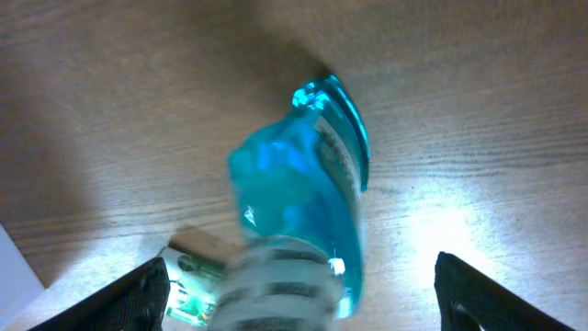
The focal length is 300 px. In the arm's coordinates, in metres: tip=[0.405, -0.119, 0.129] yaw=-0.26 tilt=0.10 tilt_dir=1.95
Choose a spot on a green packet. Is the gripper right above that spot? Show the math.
Green packet: pixel (195, 272)
Going straight down, the gripper lands at: (303, 148)
Error right in the picture ≈ -0.089 m
Error up in the picture ≈ -0.108 m
Picture right, in the arm's axes = (cos(yaw), sin(yaw)) = (cos(-0.26), sin(-0.26)) = (0.966, -0.257)
Picture up, in the arm's axes = (-sin(yaw), cos(yaw)) = (0.257, 0.966)
Move = error right × picture right + error up × picture up = -0.089 × (0.966, -0.257) + (-0.108) × (0.257, 0.966) = (-0.114, -0.081) m
Target = tip + move = (0.405, -0.119) + (-0.114, -0.081) = (0.291, -0.200) m
Distance to move = √((-0.114)² + (-0.081)²) = 0.140 m
Lined up (within 0.02 m)? 0.140 ≥ 0.02, so no
